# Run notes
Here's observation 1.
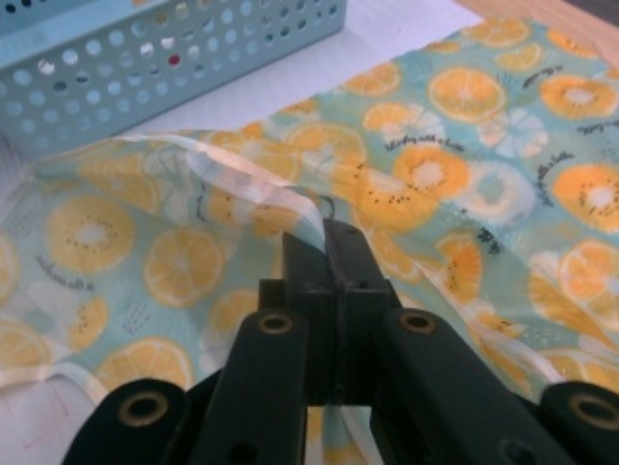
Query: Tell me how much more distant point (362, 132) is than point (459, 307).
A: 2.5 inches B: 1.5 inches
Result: A
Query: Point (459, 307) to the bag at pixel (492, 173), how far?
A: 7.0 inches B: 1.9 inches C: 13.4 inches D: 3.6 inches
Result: D
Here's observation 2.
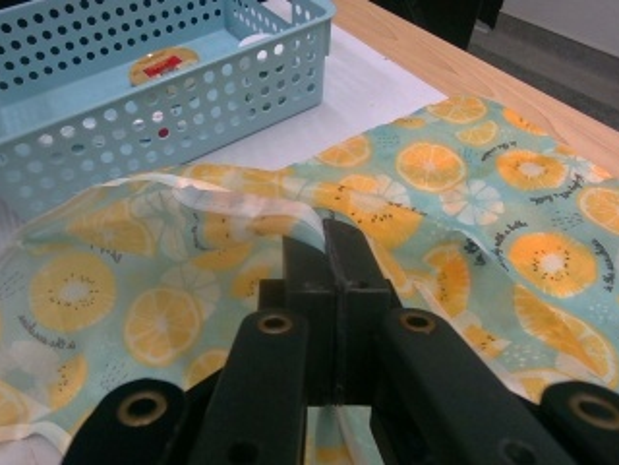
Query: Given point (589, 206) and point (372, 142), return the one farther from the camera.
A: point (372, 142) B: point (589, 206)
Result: A
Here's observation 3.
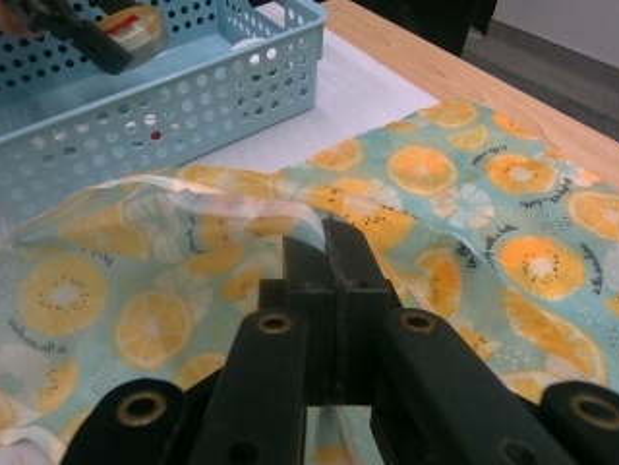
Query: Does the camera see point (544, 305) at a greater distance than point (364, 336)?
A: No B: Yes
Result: B
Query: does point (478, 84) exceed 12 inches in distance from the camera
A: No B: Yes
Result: B
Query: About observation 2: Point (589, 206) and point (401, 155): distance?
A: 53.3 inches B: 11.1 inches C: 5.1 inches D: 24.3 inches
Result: C
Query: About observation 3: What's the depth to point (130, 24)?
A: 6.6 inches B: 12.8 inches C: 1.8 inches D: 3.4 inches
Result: B
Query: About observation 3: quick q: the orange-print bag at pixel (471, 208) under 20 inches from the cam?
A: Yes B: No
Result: A
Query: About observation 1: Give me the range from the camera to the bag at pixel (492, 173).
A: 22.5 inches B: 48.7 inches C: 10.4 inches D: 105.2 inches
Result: C
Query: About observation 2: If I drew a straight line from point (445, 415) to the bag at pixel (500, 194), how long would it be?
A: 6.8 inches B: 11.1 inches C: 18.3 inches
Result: B
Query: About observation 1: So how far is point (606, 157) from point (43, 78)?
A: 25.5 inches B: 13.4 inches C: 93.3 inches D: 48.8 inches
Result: B
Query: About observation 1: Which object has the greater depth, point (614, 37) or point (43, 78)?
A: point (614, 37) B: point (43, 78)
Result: A
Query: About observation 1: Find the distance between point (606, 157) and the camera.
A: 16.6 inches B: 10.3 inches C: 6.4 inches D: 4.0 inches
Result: B
